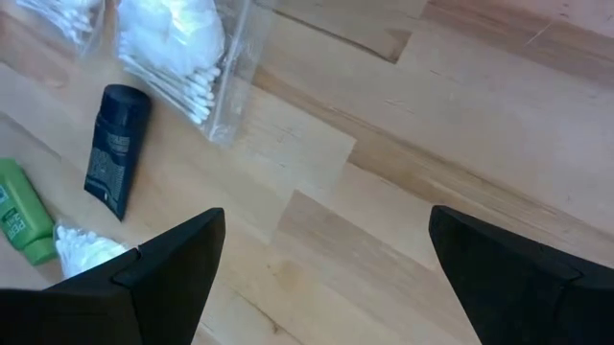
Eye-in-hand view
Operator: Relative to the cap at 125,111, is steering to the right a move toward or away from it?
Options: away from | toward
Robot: away from
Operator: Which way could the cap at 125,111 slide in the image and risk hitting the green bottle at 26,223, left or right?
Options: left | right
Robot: left
